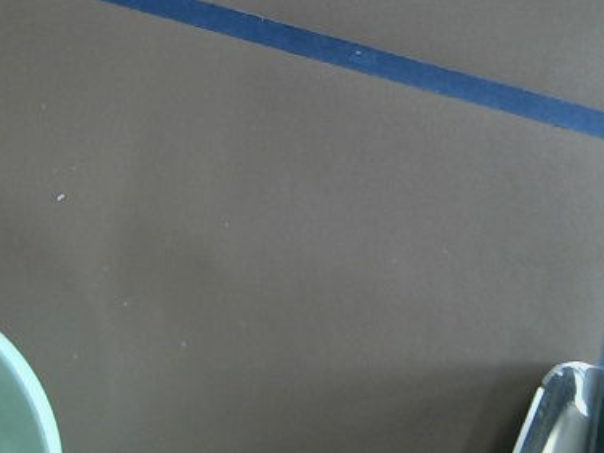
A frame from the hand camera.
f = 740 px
Looking through the camera, the surface at (591, 261) is about 282 mm away.
Looking through the camera, the surface at (571, 344) is about 280 mm away.
The camera sees the surface at (331, 378) at a depth of 275 mm.
In camera coordinates, the surface at (118, 201) has a depth of 275 mm.
The range from the camera to the surface at (591, 450) is 259 mm.
From the viewpoint of this photo, the surface at (124, 158) is 276 mm away.
The distance separating the surface at (331, 378) and the surface at (571, 344) is roughly 91 mm.
